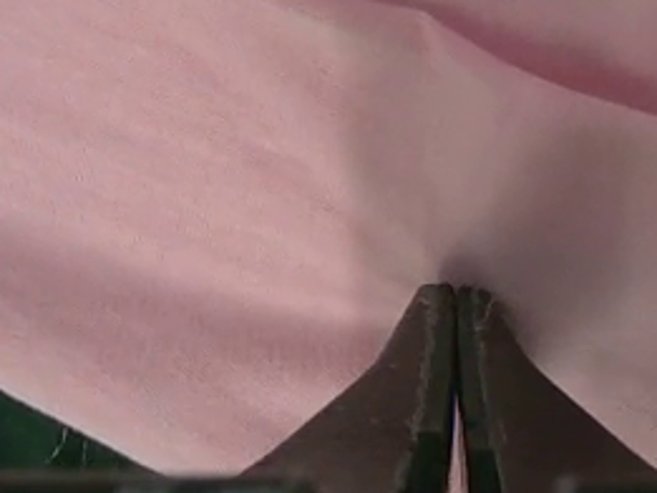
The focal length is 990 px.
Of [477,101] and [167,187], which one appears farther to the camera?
[167,187]

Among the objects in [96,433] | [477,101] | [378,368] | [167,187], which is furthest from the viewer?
[96,433]

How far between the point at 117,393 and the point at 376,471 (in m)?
0.11

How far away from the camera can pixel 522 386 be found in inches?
4.05

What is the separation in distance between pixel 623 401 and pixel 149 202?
0.272 ft

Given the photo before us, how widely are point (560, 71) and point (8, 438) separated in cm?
15.1

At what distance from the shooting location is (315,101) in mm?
144

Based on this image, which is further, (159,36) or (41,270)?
(41,270)

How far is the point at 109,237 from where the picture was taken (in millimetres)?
176

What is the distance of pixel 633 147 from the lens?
126 millimetres

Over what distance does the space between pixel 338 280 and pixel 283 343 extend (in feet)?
0.06

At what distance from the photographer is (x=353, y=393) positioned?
10.4 cm

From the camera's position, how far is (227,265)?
167 mm

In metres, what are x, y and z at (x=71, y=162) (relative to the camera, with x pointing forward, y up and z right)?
(0.171, 0.014, -0.042)

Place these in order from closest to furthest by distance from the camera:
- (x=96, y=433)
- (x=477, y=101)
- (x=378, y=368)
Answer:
(x=378, y=368) < (x=477, y=101) < (x=96, y=433)

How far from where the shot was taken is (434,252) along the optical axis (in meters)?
0.15

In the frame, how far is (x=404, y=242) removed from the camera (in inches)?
5.89

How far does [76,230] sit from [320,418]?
0.09 metres

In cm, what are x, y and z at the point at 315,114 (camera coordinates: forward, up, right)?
(14.5, 1.9, -0.2)

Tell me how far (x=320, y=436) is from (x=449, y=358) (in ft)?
0.09

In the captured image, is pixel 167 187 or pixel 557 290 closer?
pixel 557 290

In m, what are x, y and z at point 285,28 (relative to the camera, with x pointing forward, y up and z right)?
(0.140, 0.031, -0.006)

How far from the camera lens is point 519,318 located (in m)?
0.15
